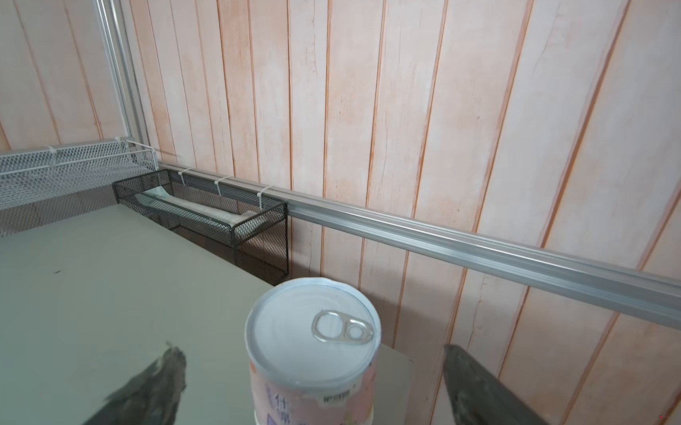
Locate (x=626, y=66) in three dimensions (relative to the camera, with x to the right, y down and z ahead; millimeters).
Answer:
(239, -116, 252)

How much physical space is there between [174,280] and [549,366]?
453 millimetres

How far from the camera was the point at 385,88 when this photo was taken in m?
0.343

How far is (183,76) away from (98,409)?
1.711 ft

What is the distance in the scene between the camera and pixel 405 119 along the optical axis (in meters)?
0.344

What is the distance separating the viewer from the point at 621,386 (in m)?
0.328

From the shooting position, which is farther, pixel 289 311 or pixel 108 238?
pixel 108 238

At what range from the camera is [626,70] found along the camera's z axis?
253mm

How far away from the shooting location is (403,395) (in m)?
0.186

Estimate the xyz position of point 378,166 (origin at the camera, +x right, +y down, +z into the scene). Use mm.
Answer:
(50, -61, 378)

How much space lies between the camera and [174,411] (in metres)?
0.080

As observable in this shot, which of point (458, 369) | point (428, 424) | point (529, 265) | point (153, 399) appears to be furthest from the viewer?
point (428, 424)

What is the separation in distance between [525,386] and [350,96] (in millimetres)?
428

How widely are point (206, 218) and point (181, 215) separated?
0.257 feet

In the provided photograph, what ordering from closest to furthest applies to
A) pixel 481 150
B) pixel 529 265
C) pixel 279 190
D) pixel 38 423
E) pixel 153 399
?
pixel 153 399 < pixel 38 423 < pixel 529 265 < pixel 481 150 < pixel 279 190

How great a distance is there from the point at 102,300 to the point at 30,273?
0.123m

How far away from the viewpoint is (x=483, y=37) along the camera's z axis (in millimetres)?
287

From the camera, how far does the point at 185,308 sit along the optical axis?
233 millimetres

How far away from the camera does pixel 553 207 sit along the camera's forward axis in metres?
0.305

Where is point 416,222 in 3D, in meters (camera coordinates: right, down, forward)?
(0.095, 0.012, 0.358)

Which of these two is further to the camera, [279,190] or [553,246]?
[279,190]

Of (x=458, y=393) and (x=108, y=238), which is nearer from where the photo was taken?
(x=458, y=393)

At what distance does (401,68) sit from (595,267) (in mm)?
278
